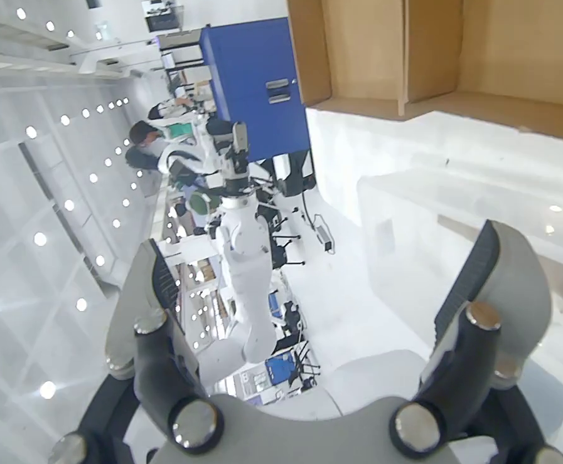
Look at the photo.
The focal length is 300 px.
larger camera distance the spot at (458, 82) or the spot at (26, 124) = the spot at (26, 124)
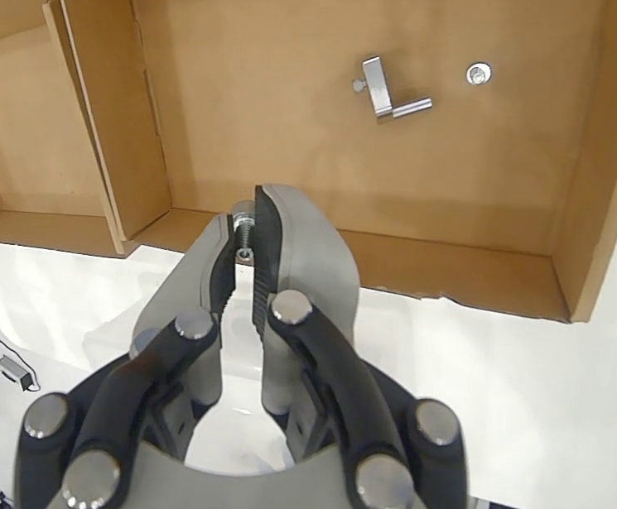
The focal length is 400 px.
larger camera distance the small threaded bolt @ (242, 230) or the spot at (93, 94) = the spot at (93, 94)
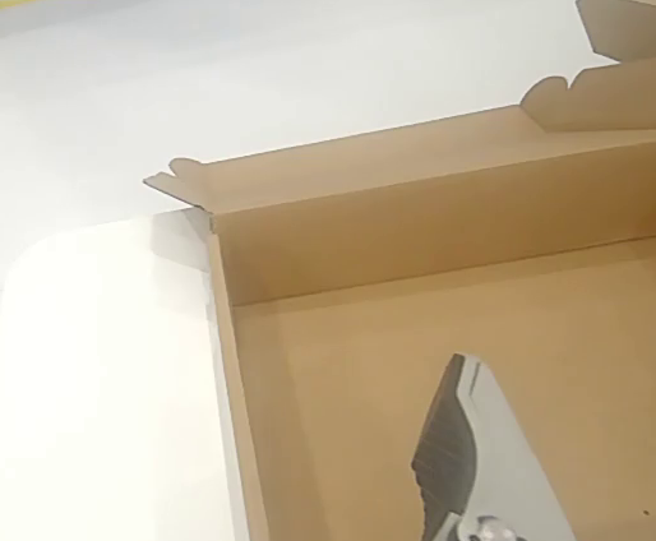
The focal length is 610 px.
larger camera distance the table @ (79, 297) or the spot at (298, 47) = the spot at (298, 47)
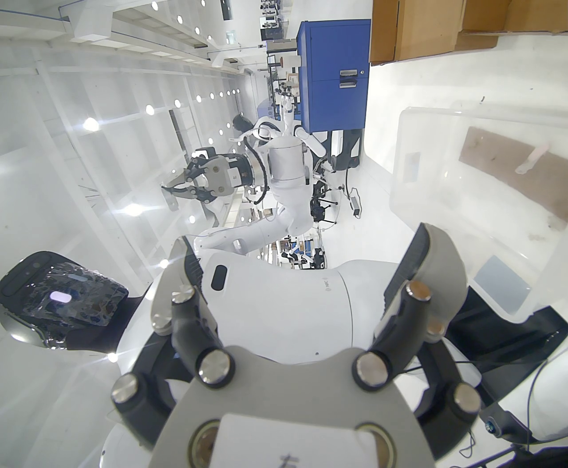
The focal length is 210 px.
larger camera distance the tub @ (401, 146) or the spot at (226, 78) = the spot at (226, 78)
